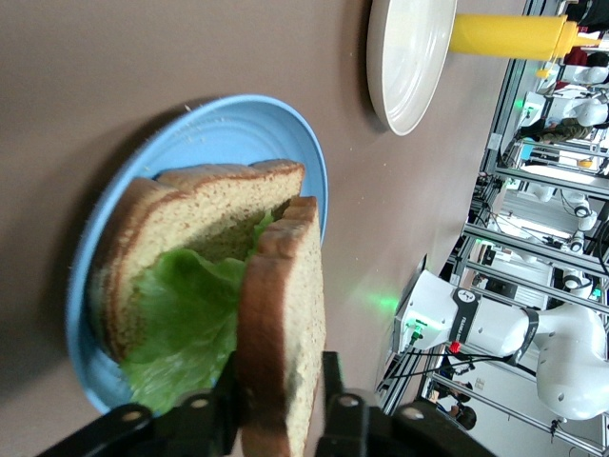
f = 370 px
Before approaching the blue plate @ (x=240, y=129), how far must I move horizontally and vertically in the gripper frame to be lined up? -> 1.2 inches to the left, 4.7 inches up.
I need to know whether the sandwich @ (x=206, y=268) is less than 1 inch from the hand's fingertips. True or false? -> False.
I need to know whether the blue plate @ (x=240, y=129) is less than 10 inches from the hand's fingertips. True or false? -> True.
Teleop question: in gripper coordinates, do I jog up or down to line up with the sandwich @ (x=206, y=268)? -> Up.
